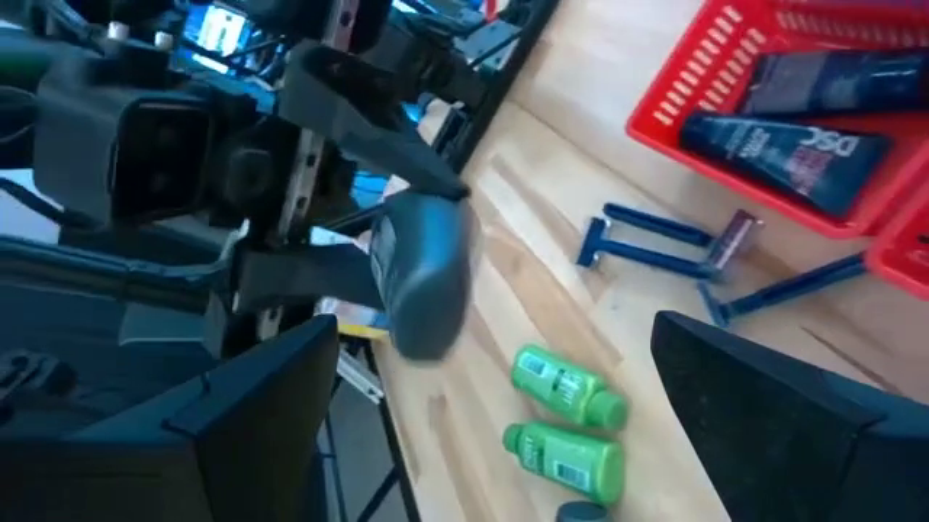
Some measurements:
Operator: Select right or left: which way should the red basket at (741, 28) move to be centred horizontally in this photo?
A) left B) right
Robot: A) left
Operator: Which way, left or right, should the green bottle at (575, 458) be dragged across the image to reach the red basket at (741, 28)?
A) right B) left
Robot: A) right
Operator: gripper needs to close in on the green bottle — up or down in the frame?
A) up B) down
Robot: B) down
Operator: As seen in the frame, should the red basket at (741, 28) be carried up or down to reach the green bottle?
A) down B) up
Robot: A) down
